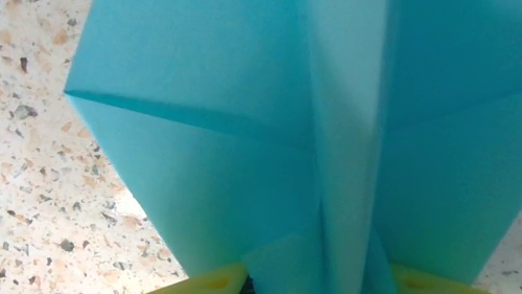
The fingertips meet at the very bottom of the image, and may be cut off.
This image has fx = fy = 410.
the paper plane at 338,86 height off gripper centerline, wrist view (inches): up by 2
the paper plane at 338,86 camera depth (inches): 3
